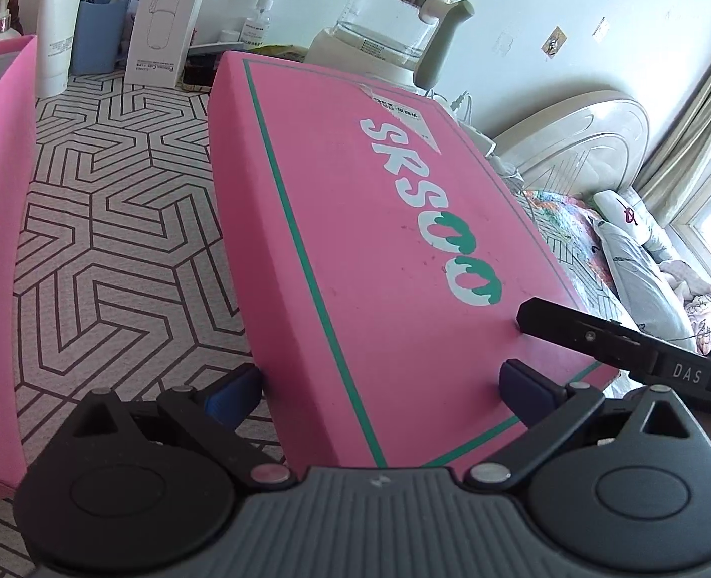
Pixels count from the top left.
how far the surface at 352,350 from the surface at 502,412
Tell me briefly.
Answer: Just about 2.5 inches.
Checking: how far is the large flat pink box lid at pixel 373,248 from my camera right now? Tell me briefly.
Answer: It's about 6.1 inches away.
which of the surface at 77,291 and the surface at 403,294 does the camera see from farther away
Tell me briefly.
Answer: The surface at 77,291 is further away.
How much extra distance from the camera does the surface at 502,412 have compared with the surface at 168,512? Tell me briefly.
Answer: That's about 3.3 inches.
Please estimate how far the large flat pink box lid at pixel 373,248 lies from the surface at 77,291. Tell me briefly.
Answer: Somewhere around 7.1 inches.
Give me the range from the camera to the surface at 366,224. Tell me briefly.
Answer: It's 6.3 inches away.
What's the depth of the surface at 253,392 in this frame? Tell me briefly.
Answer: 5.0 inches.
